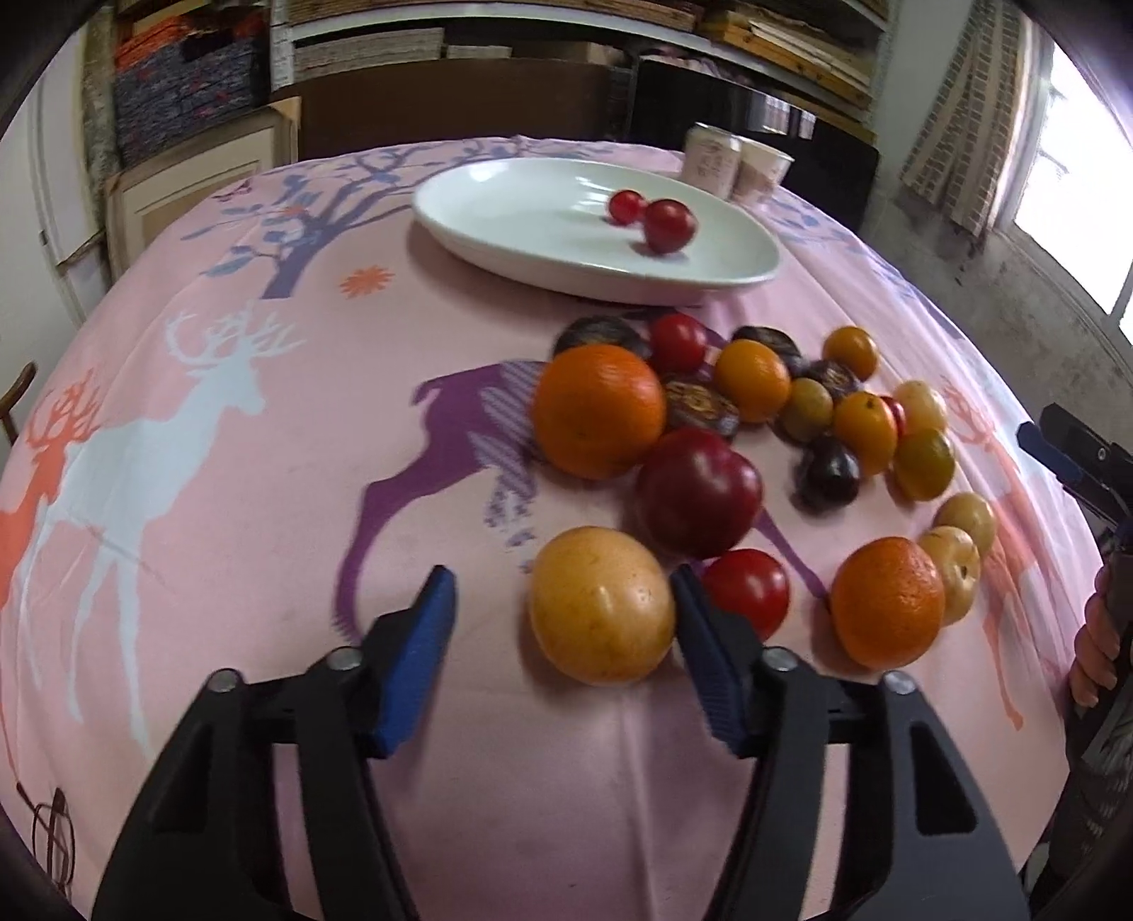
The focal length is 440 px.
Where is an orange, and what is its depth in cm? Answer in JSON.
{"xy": [600, 401], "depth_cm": 13.0}
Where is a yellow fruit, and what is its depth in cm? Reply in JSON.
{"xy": [600, 606], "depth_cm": 9.5}
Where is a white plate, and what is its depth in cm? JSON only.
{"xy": [529, 222], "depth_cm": 28.2}
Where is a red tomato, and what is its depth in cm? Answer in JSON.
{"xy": [745, 583], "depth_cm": 11.1}
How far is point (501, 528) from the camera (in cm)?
14.1
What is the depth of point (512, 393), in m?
0.179
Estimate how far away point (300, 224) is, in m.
0.280
